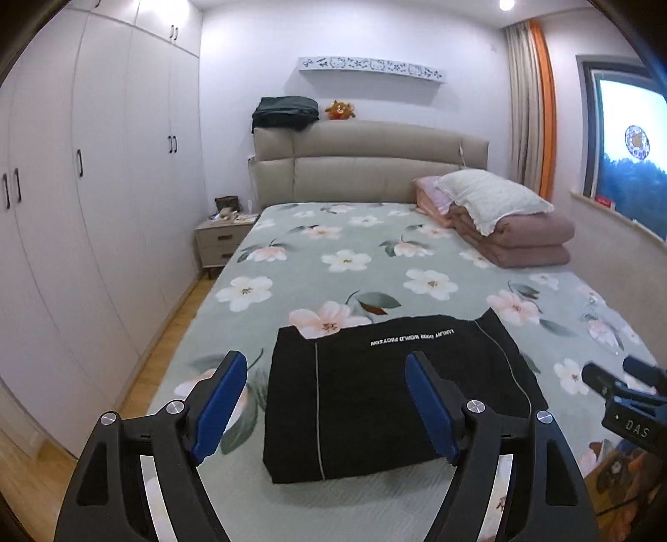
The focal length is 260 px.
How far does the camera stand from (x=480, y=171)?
133.5 centimetres

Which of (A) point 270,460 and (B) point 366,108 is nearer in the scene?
(A) point 270,460

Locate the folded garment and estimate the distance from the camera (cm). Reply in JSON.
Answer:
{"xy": [396, 388], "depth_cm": 44.3}

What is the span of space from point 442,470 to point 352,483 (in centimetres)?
15.2

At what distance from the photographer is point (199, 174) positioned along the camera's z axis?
1.788 m

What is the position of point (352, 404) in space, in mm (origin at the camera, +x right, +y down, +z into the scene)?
(45, 209, 419)

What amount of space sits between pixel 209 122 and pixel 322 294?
6.218ft

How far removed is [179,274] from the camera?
1573mm

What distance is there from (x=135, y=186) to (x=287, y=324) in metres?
1.184

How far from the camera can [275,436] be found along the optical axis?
35.1 centimetres

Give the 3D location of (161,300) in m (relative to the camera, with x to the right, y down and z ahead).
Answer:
(-1.007, 0.097, 1.344)

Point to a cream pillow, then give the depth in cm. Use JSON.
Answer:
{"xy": [488, 196], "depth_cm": 108.4}

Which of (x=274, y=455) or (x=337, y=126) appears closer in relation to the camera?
(x=274, y=455)

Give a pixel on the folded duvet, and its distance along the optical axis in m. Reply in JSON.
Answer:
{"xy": [530, 242], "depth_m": 0.952}

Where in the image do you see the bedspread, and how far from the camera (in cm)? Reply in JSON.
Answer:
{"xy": [354, 267], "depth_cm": 94.9}

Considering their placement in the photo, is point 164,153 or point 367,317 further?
point 164,153

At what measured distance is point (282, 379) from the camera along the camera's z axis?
1.490 ft

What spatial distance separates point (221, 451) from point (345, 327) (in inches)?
16.57

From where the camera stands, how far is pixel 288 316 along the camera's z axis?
694 millimetres

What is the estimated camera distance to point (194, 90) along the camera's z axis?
1.441 m

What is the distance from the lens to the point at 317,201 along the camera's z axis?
183.5 centimetres
